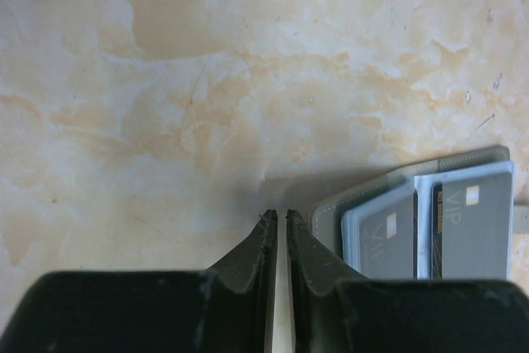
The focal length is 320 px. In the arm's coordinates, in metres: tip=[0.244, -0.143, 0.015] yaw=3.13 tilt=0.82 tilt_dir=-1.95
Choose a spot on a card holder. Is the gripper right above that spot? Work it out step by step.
Card holder: pixel (434, 220)
Going straight down, the gripper lands at: (276, 215)
Error right in the image ≈ 0.090 m
Error up in the image ≈ -0.009 m
Image right, in the arm's axes = (cos(yaw), sin(yaw)) = (cos(3.13), sin(3.13)) = (-1.000, 0.012)
Image up, in the arm's axes = (-sin(yaw), cos(yaw)) = (-0.012, -1.000)
Move = error right · image right + error up · image up = 0.090 · (-1.000, 0.012) + (-0.009) · (-0.012, -1.000) = (-0.090, 0.010) m
Target = tip + move = (0.244, -0.143) + (-0.090, 0.010) = (0.154, -0.133) m
Distance to move = √((-0.090)² + 0.010²) = 0.091 m
Lined up (within 0.02 m)? 0.091 ≥ 0.02, so no
